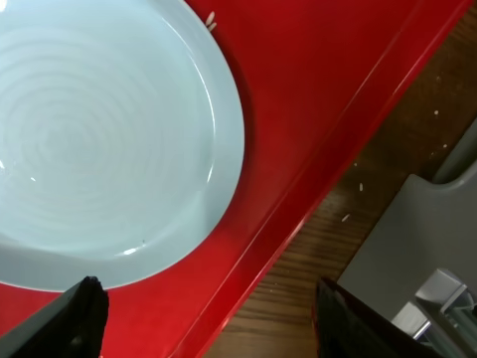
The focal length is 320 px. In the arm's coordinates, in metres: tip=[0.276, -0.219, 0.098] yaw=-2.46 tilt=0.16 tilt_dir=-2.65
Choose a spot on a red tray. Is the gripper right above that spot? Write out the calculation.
Red tray: at (327, 56)
Going straight down, the gripper lands at: (180, 152)
Error right in the picture ≈ 0.081 m
Error up in the picture ≈ 0.053 m
Picture right, in the arm's axes = (cos(yaw), sin(yaw)) = (cos(-2.46), sin(-2.46)) = (-0.777, -0.630)
Picture up, in the arm's axes = (-sin(yaw), cos(yaw)) = (0.630, -0.777)
Move = error right × picture right + error up × picture up = 0.081 × (-0.777, -0.630) + 0.053 × (0.630, -0.777) = (-0.030, -0.092) m
New position = tip + move = (0.276, -0.219) + (-0.030, -0.092) = (0.246, -0.311) m
Length of the move = √((-0.030)² + (-0.092)²) = 0.097 m
Lined up (within 0.02 m)? 0.097 ≥ 0.02, so no
